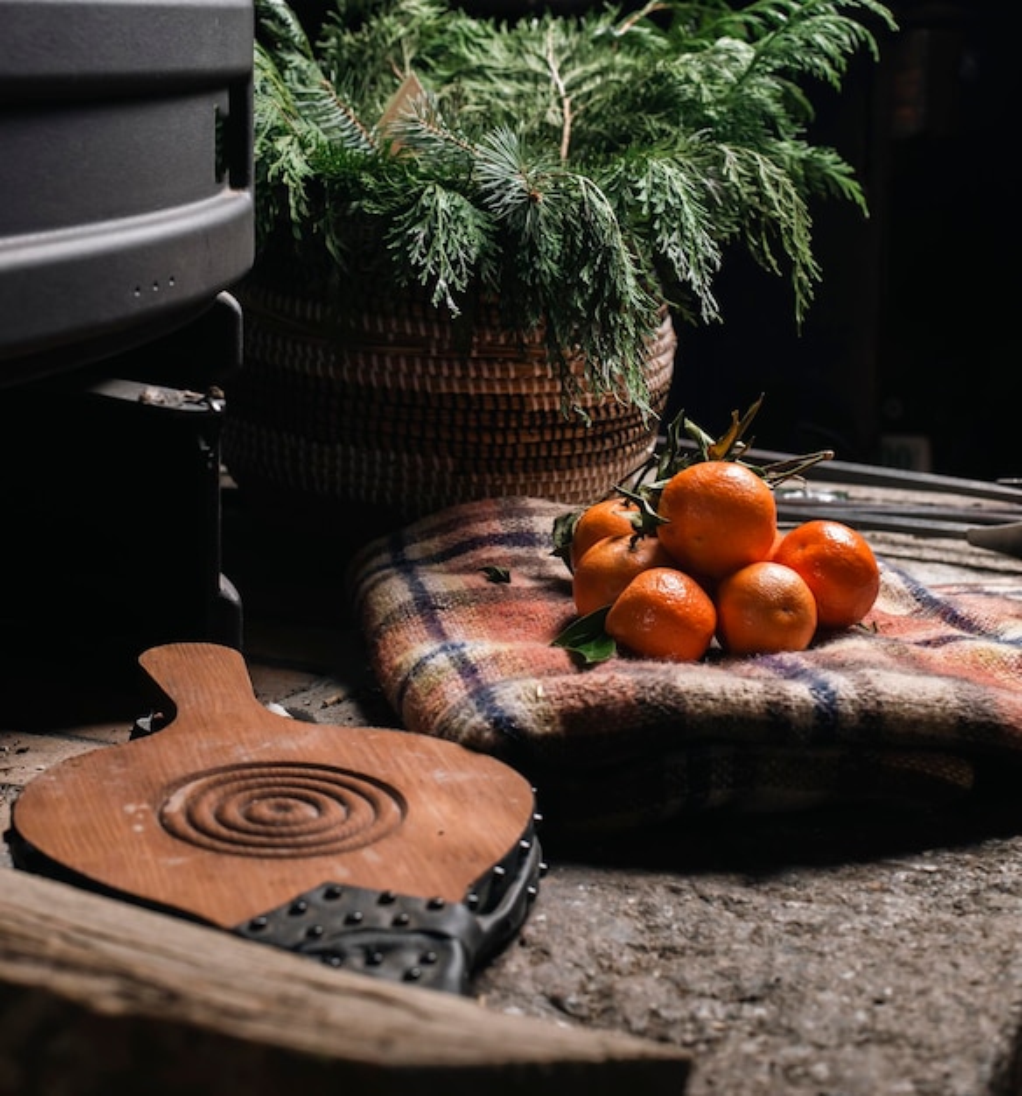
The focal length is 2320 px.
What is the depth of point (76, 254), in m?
1.037
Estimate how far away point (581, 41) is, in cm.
168.1
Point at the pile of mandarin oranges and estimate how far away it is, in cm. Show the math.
Location: (714, 569)
Opposite edges: (567, 555), (879, 580)
Size in pixels = √((879 - 567)² + (580 - 555)²) = 313 px
Actual size ≈ 17.4 cm
Depth = focal length × actual size / size in pixels = 2320 × 17.4 / 313 = 129.0 cm
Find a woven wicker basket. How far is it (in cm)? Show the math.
Location: (415, 412)
Opposite edges: (230, 391), (653, 436)
Size in pixels = √((653 - 230)² + (436 - 391)²) = 425 px
Actual size ≈ 28.2 cm
Depth = focal length × actual size / size in pixels = 2320 × 28.2 / 425 = 153.9 cm
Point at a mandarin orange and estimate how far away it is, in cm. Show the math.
Location: (716, 517)
Opposite edges: (658, 527), (776, 513)
Size in pixels = √((776 - 658)² + (527 - 513)²) = 119 px
Actual size ≈ 6.6 cm
Depth = focal length × actual size / size in pixels = 2320 × 6.6 / 119 = 128.7 cm
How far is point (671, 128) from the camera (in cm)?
155.4
